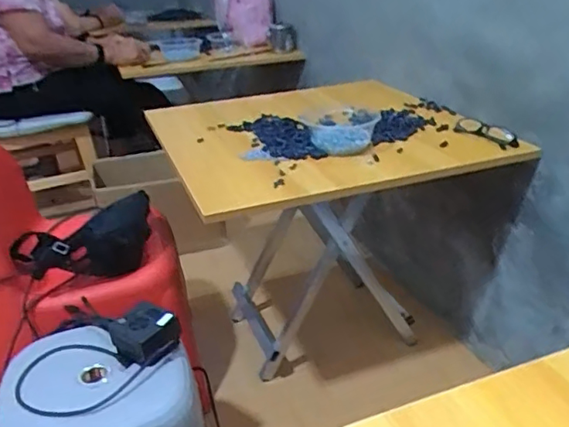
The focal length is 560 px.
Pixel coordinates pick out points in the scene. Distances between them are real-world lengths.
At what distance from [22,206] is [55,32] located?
825 mm

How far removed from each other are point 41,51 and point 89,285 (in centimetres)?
103.6

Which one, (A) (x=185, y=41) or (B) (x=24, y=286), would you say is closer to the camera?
(B) (x=24, y=286)

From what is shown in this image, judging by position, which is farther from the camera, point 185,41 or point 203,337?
point 185,41

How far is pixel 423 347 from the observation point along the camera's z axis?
1257 millimetres

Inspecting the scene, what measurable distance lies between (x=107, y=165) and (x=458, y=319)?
1128mm

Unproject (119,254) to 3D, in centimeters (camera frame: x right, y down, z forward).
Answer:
(-30.2, 7.6, 101.9)

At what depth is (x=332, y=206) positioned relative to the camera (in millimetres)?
1121

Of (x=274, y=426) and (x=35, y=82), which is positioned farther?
(x=35, y=82)

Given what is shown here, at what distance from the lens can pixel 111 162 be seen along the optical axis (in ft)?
5.638

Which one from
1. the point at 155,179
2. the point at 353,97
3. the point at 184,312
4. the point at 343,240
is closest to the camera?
the point at 184,312

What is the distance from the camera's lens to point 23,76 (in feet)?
5.549

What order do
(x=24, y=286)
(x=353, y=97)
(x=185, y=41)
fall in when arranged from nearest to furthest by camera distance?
1. (x=24, y=286)
2. (x=353, y=97)
3. (x=185, y=41)

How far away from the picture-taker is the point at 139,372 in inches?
30.60

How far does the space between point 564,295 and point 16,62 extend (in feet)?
5.246

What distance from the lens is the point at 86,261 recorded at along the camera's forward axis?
994 millimetres

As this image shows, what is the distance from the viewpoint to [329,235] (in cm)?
117.8

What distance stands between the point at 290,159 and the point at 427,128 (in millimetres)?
313

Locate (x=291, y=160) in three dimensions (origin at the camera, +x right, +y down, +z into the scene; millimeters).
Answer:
(12, -90, 946)

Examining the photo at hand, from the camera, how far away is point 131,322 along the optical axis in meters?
0.832

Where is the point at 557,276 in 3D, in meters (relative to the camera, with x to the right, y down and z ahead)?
(0.491, 0.114, 1.004)

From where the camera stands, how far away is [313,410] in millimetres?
1125

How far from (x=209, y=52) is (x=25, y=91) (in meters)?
0.615
